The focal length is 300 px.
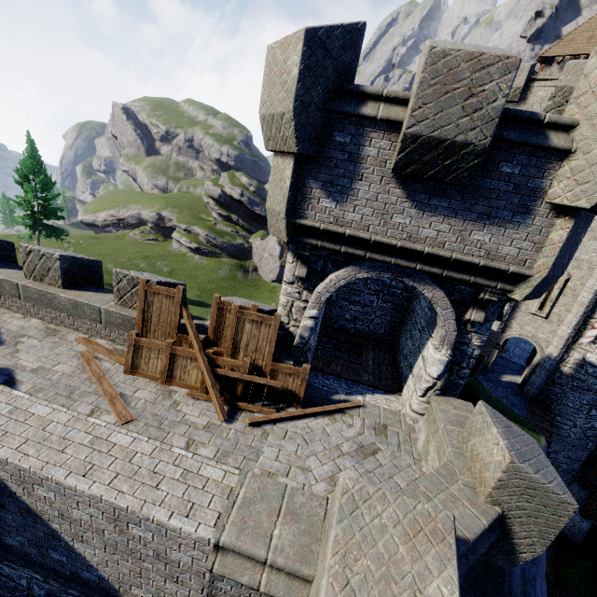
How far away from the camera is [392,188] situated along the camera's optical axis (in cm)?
572

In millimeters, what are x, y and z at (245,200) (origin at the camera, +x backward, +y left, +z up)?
(-58500, 10329, 19287)

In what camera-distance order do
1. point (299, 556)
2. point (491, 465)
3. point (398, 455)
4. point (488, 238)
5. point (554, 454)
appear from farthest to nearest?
point (554, 454)
point (398, 455)
point (488, 238)
point (491, 465)
point (299, 556)

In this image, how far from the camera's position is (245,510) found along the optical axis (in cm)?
400

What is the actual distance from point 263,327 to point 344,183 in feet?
12.0

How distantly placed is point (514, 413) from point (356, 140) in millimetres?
8918

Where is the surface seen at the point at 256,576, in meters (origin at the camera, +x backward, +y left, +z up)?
(-3.66, 0.52, -3.42)

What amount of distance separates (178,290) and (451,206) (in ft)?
20.5

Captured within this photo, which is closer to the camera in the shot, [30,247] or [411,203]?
[411,203]

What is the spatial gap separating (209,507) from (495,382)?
64.0 ft

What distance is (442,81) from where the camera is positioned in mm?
4602

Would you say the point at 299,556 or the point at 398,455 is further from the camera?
the point at 398,455

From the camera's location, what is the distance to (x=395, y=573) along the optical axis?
3.05 m

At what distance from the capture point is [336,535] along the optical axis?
322cm

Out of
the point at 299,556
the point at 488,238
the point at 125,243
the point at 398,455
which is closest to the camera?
the point at 299,556

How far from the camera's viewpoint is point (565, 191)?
5.01m

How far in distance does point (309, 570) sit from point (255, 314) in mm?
4672

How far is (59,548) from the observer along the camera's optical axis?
4641mm

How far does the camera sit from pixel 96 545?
4340 mm

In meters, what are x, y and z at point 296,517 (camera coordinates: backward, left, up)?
(-4.05, 0.03, -2.97)

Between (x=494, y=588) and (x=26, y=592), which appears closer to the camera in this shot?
(x=494, y=588)

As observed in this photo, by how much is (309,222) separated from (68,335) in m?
7.46

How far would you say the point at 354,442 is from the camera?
676 cm
